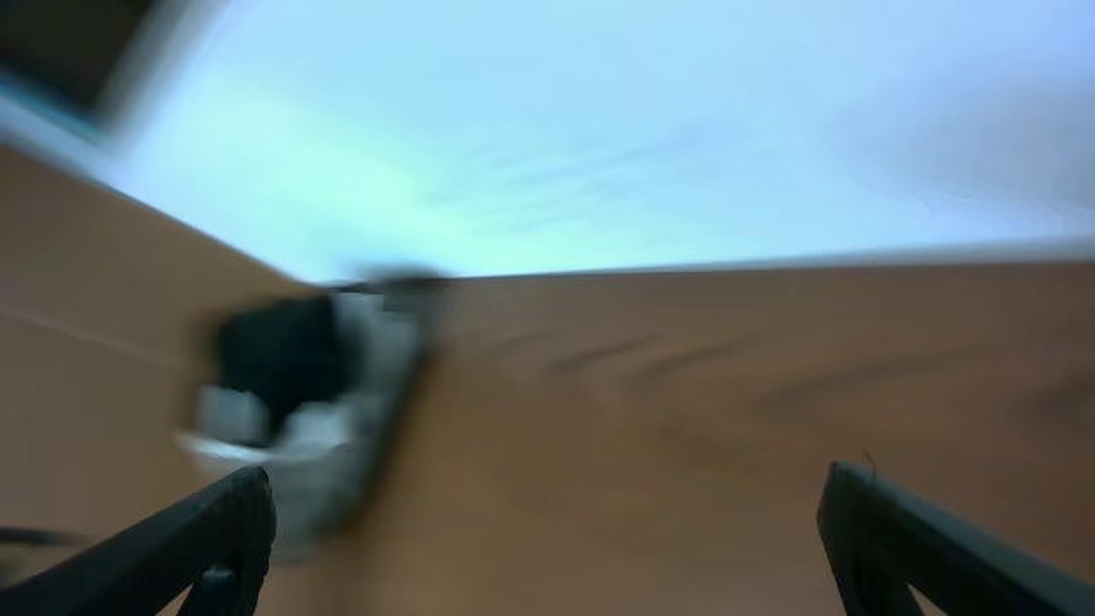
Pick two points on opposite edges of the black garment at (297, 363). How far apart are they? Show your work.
True size ≈ 14.4 cm
Endpoints: (224, 387), (345, 348)
Size in the image = √((345 − 224)² + (387 − 348)²) = 127 px
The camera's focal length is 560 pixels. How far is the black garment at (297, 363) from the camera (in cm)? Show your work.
Depth = focal length × true size ÷ size in the image = 560 × 14.4 ÷ 127 = 63.5 cm
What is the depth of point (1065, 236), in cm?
29.4
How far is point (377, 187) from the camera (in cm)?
51.5
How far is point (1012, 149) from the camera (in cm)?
25.2
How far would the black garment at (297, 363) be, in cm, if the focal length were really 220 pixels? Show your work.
Depth = focal length × true size ÷ size in the image = 220 × 14.4 ÷ 127 = 24.9 cm
